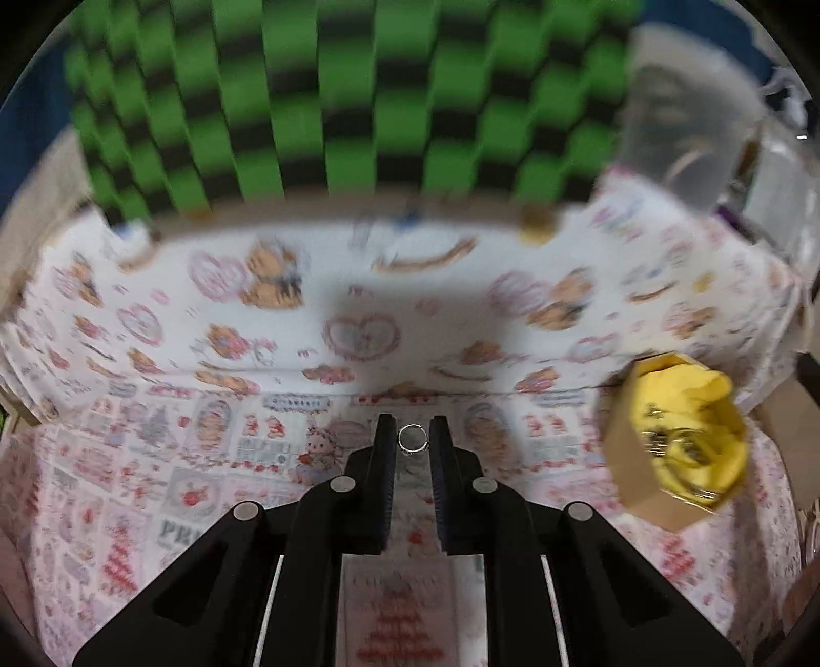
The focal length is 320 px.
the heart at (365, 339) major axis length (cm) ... 4
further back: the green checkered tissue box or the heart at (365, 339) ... heart
